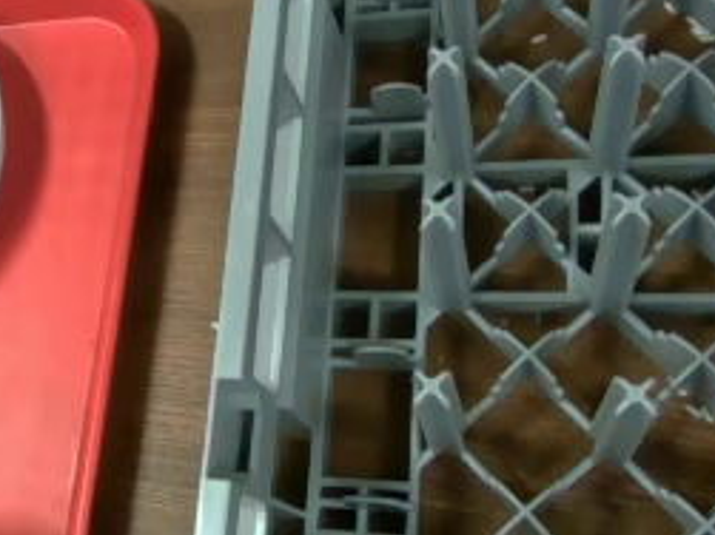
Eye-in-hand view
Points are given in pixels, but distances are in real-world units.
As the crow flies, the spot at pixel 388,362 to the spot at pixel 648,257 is 10 centimetres.
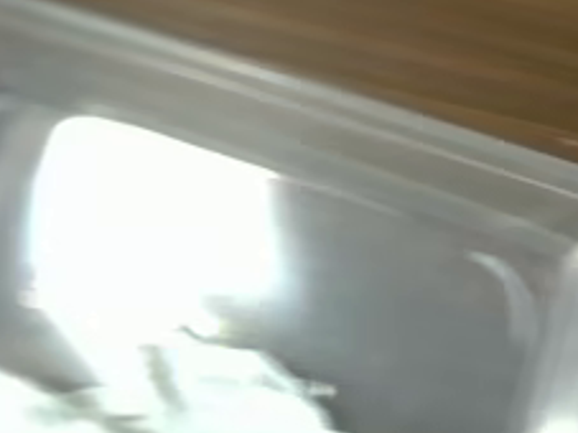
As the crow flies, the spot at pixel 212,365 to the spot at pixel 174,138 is 10 centimetres.
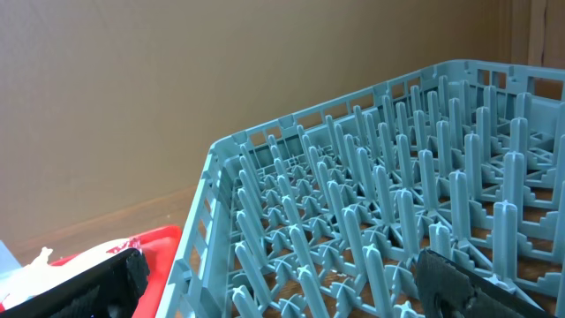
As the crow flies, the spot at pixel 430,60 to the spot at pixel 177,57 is 50 centimetres.
